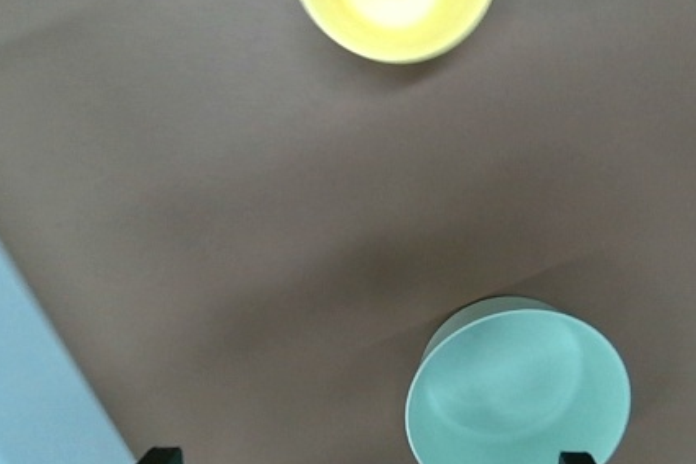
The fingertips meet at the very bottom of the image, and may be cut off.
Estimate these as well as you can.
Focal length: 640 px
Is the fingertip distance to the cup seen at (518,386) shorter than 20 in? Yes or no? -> Yes.
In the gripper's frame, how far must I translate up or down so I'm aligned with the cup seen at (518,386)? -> Down: 2.3 in.
